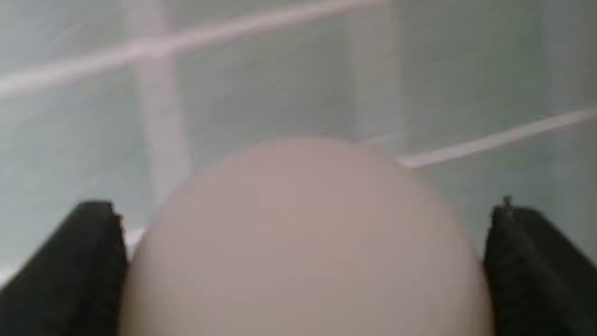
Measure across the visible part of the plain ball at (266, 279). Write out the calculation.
Real size ≈ 3.9 cm
Edges: (127, 279), (484, 279)
Size in the image = 484 - 127 = 357 px
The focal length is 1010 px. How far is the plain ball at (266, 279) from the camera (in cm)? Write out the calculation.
Depth = focal length · real size / size in the image = 1010 · 3.9 / 357 = 11.0 cm
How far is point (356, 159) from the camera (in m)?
0.115
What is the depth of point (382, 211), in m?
0.108
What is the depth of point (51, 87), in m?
0.224
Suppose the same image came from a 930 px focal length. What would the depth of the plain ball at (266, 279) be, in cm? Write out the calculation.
Depth = focal length · real size / size in the image = 930 · 3.9 / 357 = 10.2 cm
